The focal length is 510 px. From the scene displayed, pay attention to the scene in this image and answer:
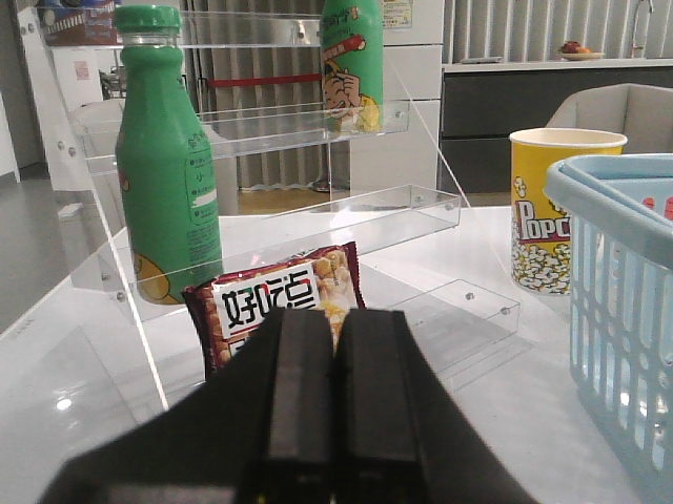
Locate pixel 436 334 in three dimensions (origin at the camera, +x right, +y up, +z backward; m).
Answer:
(0.102, -0.108, -0.527)

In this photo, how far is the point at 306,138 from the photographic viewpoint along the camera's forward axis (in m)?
0.506

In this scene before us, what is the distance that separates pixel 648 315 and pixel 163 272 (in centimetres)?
31.4

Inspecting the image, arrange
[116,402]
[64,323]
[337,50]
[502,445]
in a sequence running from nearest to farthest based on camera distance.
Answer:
1. [502,445]
2. [116,402]
3. [337,50]
4. [64,323]

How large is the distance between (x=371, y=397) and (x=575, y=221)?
355 mm

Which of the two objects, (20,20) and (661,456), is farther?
(20,20)

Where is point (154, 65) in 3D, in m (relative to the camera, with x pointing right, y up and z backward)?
(-0.120, 0.107, -0.341)

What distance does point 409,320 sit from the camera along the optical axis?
554 mm

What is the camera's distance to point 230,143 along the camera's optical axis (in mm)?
456

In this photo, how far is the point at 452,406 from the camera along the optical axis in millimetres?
83

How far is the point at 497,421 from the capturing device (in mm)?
401

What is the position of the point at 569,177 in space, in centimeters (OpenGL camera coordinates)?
(16.1, 3.5, -36.0)

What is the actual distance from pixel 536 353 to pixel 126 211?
38.2 centimetres

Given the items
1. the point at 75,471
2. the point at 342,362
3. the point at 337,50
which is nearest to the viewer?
the point at 75,471

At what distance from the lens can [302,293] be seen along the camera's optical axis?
385mm

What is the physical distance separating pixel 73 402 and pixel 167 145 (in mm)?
248

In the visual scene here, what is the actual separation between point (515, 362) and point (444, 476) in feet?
1.462

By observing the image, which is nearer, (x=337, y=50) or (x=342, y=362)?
(x=342, y=362)

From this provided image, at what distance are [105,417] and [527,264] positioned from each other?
0.463 metres

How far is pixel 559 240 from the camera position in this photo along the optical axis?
1.881 feet

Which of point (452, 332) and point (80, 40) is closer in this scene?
point (80, 40)

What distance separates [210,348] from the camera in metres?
0.350

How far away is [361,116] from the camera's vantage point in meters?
0.533
